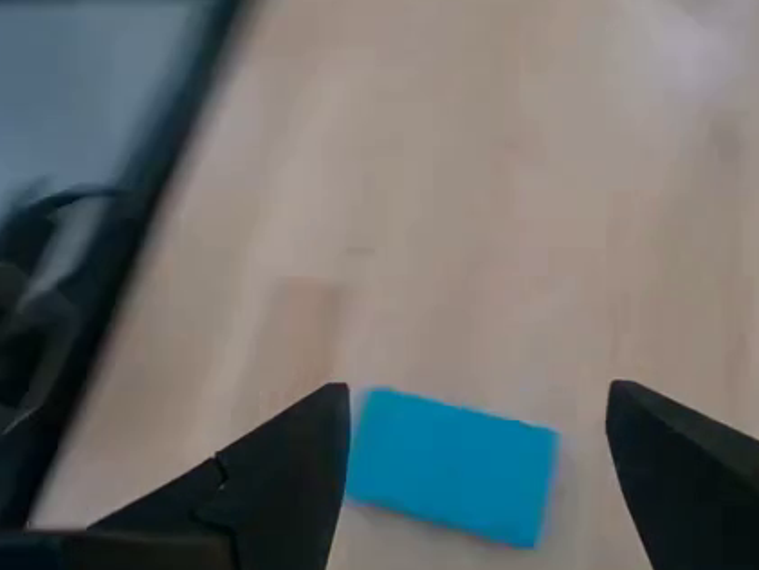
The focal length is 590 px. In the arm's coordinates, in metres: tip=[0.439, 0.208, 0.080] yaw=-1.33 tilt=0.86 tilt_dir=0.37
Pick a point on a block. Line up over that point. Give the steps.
Block: at (451, 466)
Going straight down, the gripper lands at: (501, 487)
Offset right in the image ≈ -0.015 m
Offset up in the image ≈ 0.006 m
Image right, in the arm's axes = (cos(yaw), sin(yaw)) = (cos(-1.33), sin(-1.33)) = (0.238, -0.971)
Image up, in the arm's axes = (-sin(yaw), cos(yaw)) = (0.971, 0.238)
Move = offset right × image right + offset up × image up = -0.015 × (0.238, -0.971) + 0.006 × (0.971, 0.238) = (0.002, 0.016) m
New position = tip + move = (0.439, 0.208) + (0.002, 0.016) = (0.441, 0.224) m
Distance to move = √(0.002² + 0.016²) = 0.016 m
Lined up to begin with (within 0.02 m)? 0.016 < 0.02, so yes
